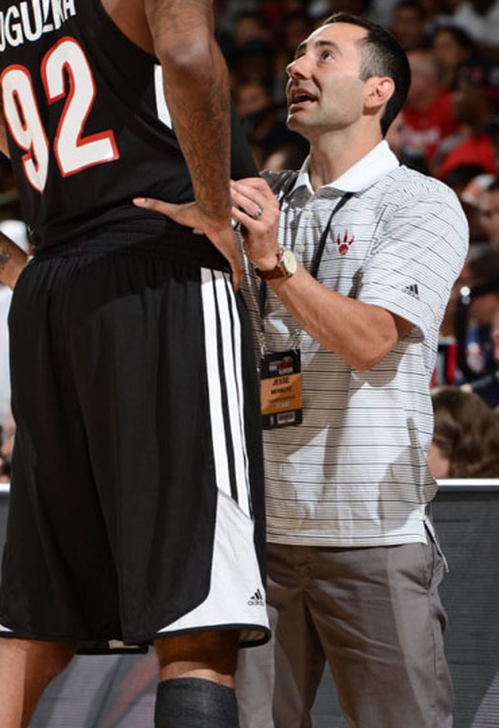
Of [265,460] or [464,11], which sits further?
[464,11]

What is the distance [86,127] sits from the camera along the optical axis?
699 cm

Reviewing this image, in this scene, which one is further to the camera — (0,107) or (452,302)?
(452,302)

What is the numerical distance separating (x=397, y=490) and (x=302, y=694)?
49cm

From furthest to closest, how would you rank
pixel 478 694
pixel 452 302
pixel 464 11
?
pixel 464 11 > pixel 452 302 > pixel 478 694

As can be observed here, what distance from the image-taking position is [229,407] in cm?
692

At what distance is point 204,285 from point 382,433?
1.15 meters

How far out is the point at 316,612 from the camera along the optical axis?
26.5 ft

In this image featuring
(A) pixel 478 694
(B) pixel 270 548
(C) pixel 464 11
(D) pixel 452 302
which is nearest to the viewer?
(B) pixel 270 548

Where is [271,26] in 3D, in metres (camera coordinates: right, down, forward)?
(0.17, -2.61, 31.17)

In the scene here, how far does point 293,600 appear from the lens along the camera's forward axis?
8145mm

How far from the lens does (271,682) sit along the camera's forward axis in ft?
26.7

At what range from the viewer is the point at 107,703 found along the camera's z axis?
1139cm

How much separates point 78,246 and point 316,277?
49.5 inches

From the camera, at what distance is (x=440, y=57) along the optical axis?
26.7 m

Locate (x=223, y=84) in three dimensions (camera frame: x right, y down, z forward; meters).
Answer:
(-0.04, -0.46, 6.69)

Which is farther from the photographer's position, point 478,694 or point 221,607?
point 478,694

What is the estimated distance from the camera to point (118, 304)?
6.92 m

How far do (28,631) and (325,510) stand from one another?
41.9 inches

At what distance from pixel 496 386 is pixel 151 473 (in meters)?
7.58

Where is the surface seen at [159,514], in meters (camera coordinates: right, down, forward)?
(-0.15, 0.26, 6.85)

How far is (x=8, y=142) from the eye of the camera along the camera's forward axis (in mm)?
7517

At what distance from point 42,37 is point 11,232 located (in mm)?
12764
